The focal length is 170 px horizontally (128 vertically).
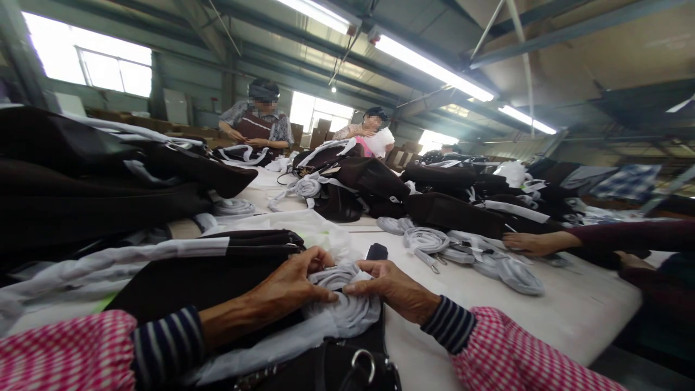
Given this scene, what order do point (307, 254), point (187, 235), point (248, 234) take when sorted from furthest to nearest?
1. point (187, 235)
2. point (248, 234)
3. point (307, 254)

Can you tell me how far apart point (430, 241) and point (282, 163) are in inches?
38.18

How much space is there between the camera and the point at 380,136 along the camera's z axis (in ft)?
4.481

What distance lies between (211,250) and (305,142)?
5900 millimetres

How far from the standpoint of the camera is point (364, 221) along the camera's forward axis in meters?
0.591

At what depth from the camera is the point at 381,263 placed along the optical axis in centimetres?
27.8

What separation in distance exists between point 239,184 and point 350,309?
16.95 inches

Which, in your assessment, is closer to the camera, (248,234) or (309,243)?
(248,234)

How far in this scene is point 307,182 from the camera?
2.034 feet

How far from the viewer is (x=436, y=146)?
593.7 cm

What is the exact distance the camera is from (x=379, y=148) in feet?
4.688

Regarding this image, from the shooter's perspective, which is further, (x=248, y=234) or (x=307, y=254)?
(x=248, y=234)

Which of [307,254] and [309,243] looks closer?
[307,254]

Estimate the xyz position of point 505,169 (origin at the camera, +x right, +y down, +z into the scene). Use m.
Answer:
(1.843, -0.380, 1.993)

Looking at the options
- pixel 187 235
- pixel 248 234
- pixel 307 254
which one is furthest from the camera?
pixel 187 235

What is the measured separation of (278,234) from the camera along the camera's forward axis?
0.302 meters

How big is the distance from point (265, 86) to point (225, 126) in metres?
0.449

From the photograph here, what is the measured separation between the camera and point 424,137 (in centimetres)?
613.3

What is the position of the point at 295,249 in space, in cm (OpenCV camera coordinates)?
(-9.1, 12.7, 29.1)

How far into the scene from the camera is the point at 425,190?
901 millimetres

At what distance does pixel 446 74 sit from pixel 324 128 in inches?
177.53

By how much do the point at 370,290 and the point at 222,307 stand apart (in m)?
0.174

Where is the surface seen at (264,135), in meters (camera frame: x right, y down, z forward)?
(-0.642, -0.588, 1.291)
